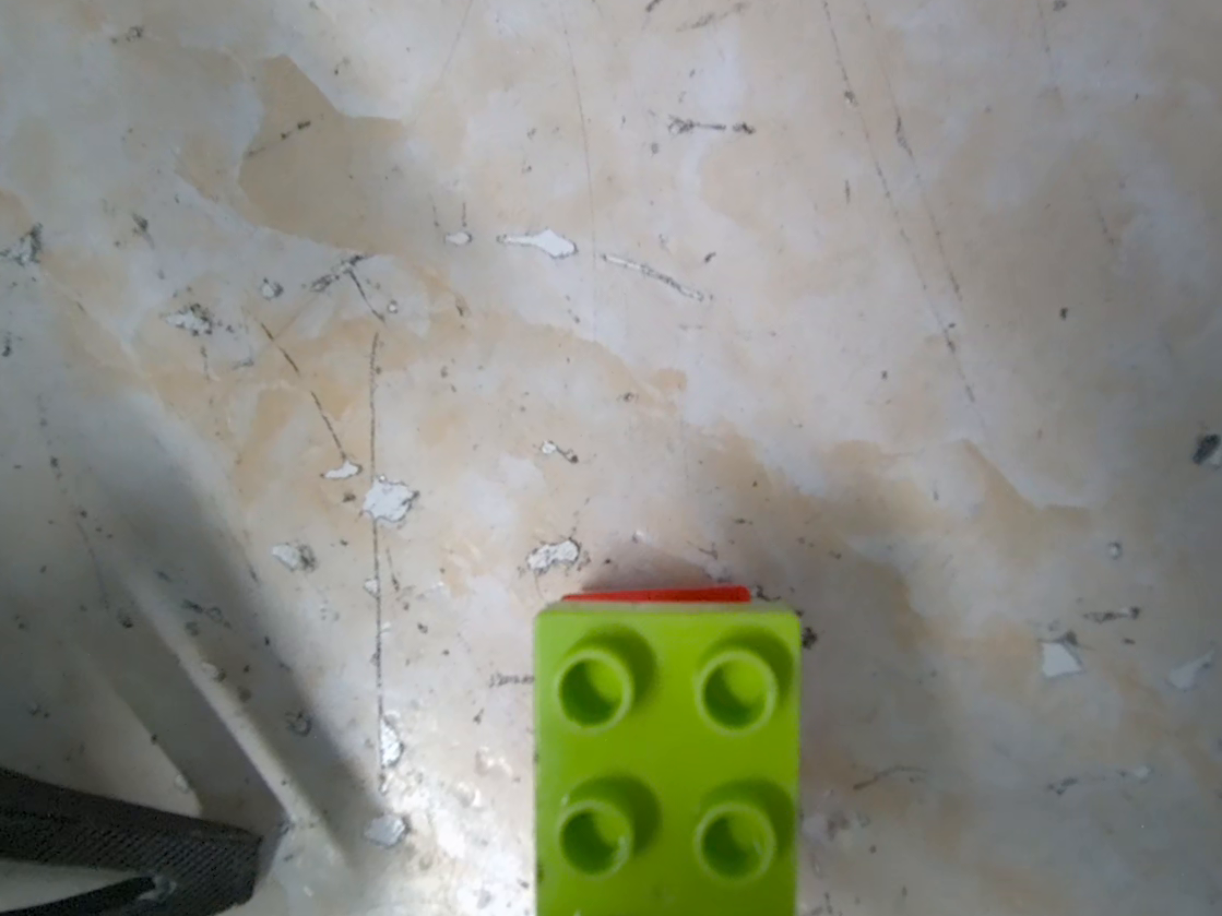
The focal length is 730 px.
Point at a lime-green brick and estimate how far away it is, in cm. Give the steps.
Location: (665, 691)
Edges: (537, 888), (794, 888)
Apparent size = 794 - 537 = 257 px
Actual size ~ 2.8 cm
Distance from the camera = focal length * actual size / apparent size = 730 * 2.8 / 257 = 8.0 cm
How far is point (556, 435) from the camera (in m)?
0.125
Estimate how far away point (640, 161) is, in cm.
12.4
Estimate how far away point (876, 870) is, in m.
0.125
